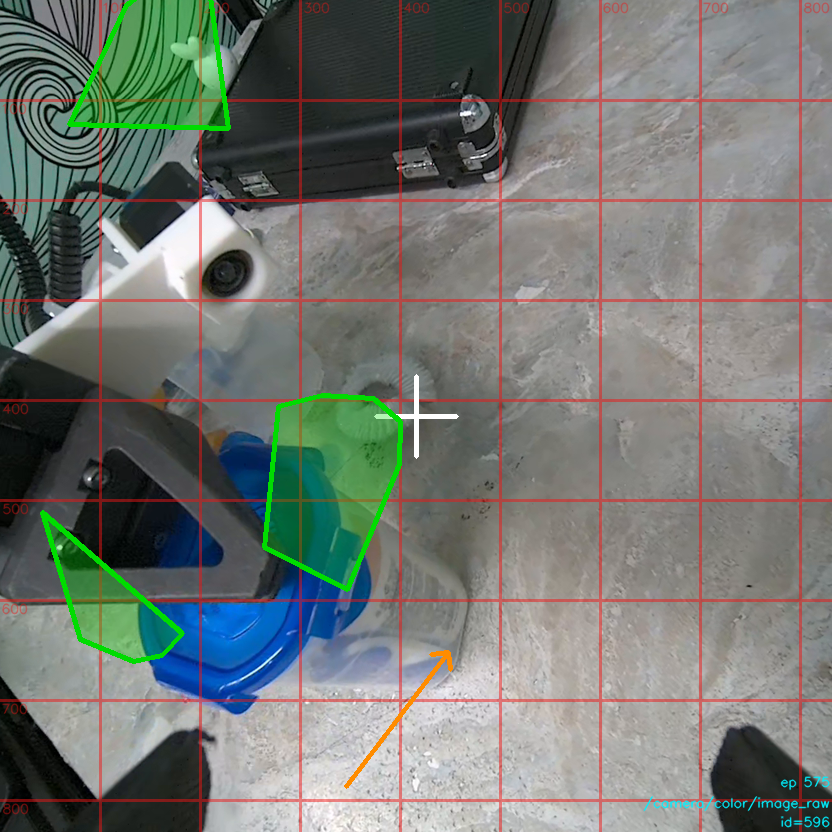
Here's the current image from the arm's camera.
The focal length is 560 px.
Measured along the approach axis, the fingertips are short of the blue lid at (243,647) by 2.8 inches.
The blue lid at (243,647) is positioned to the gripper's left.
